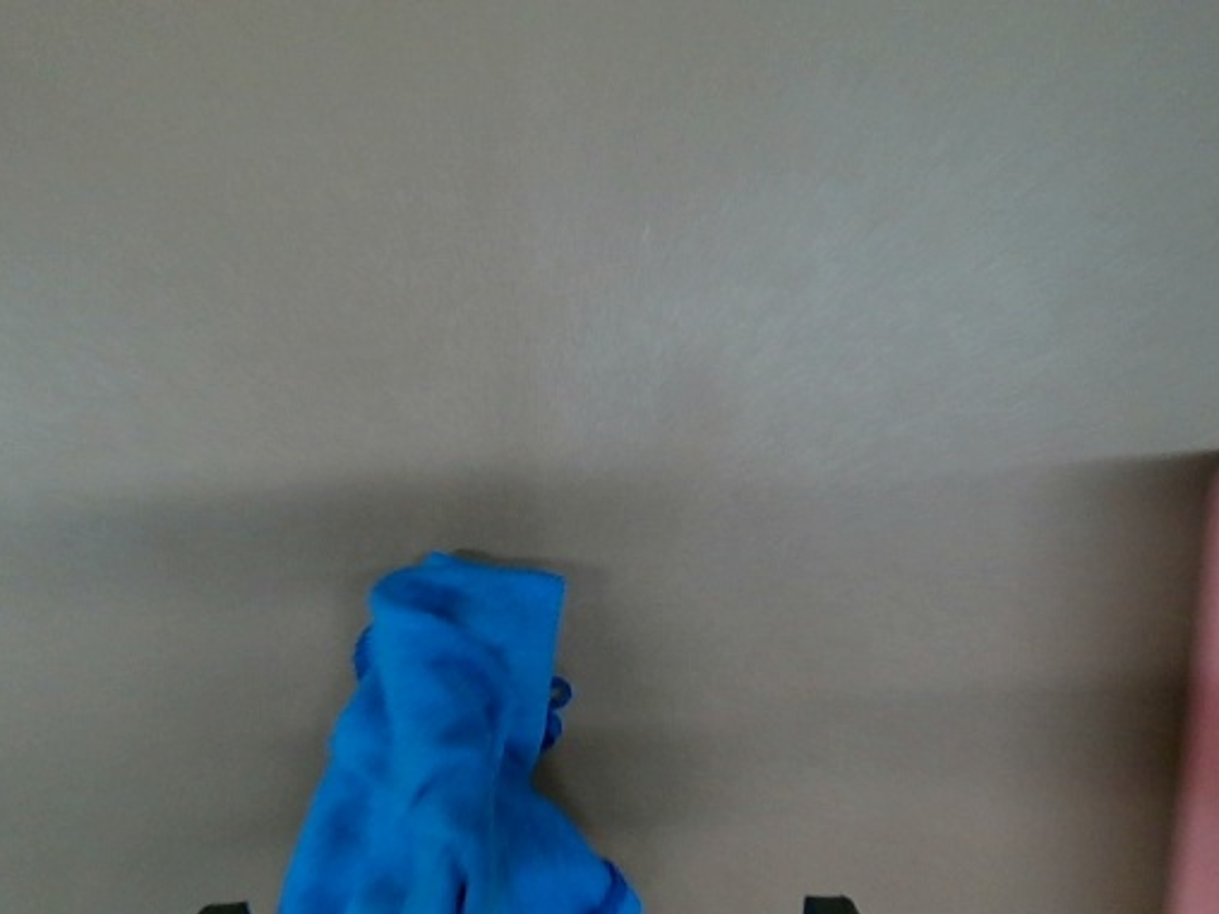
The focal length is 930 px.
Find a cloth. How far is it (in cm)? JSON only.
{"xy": [447, 826], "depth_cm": 22.8}
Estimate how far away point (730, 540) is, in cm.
27.4
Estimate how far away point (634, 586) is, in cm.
27.7
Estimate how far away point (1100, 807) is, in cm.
28.3
